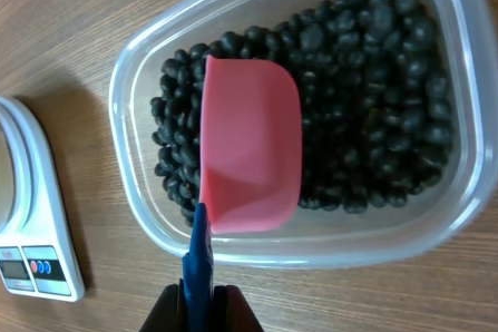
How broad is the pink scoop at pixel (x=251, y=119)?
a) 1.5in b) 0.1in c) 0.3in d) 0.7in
a
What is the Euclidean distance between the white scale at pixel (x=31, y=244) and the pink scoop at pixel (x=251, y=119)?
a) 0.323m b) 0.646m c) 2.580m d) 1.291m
a
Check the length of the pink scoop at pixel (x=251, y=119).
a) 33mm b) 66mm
b
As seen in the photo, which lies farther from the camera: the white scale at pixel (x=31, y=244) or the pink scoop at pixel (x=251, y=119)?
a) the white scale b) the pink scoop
a
